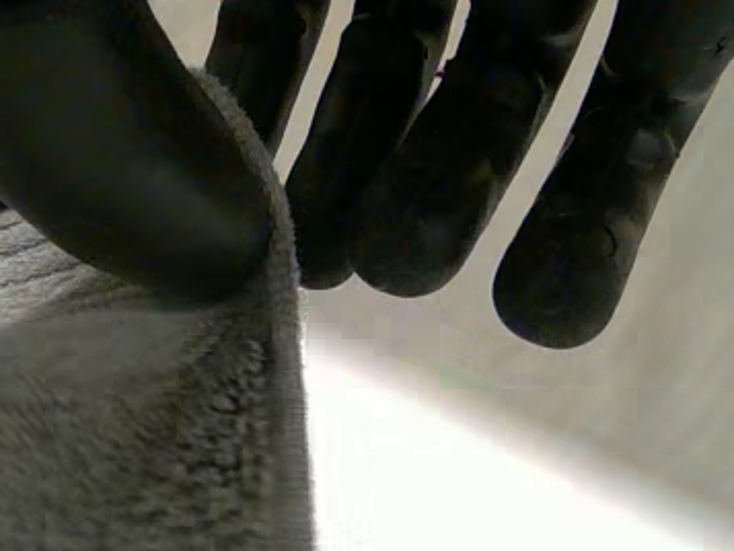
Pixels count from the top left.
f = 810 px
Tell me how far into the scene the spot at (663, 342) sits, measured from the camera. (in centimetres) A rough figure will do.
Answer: Estimated at 60 cm.
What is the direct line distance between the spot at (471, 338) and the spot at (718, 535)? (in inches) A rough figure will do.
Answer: I get 9 in.
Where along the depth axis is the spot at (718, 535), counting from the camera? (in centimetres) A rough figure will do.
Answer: Estimated at 58 cm.
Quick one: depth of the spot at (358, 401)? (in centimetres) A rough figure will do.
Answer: I'd say 63 cm.
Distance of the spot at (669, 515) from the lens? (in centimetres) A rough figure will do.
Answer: Around 59 cm.
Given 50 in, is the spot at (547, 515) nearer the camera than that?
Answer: yes
